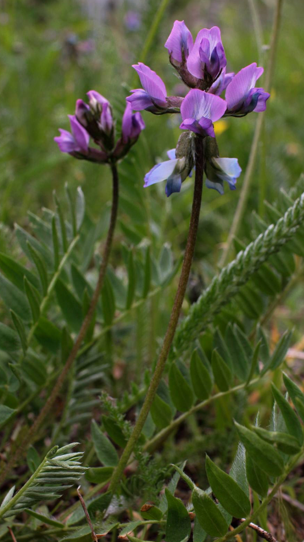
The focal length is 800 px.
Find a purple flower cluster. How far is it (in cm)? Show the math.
Pixel: (198, 102)
Edge pixels: (179, 190), (202, 29)
Size in the image = √((202 - 179)² + (190 - 29)²) = 163 px
Physical size ≈ 3.2 cm
Distance from the camera = focal length × physical size / size in the image = 800 × 3.2 / 163 = 15.7 cm
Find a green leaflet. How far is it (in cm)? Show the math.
Pixel: (227, 490)
Edge pixels: (206, 456), (246, 516)
Size in the image = √((246 - 206)² + (516 - 456)²) = 72 px
Physical size ≈ 1.4 cm
Distance from the camera = focal length × physical size / size in the image = 800 × 1.4 / 72 = 15.6 cm
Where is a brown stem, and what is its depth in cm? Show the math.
Pixel: (171, 319)
Edge pixels: (112, 490), (200, 139)
Size in the image = √((200 - 112)² + (490 - 139)²) = 362 px
Physical size ≈ 7.3 cm
Distance from the camera = focal length × physical size / size in the image = 800 × 7.3 / 362 = 16.1 cm
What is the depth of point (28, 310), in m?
0.195
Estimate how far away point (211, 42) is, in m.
0.156
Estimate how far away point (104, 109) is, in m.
0.182
